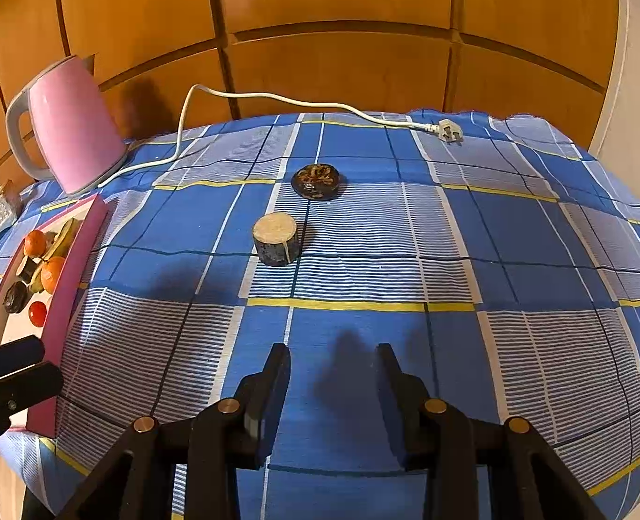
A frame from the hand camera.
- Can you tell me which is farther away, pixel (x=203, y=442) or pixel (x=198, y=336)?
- Pixel (x=198, y=336).
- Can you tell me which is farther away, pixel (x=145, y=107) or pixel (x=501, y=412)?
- Pixel (x=145, y=107).
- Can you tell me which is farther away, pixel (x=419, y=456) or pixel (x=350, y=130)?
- Pixel (x=350, y=130).
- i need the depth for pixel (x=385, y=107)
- Approx. 0.442 m.
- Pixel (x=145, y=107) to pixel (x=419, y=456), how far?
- Approx. 0.648 m.
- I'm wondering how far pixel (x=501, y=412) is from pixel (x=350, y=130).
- Approx. 0.378 m.
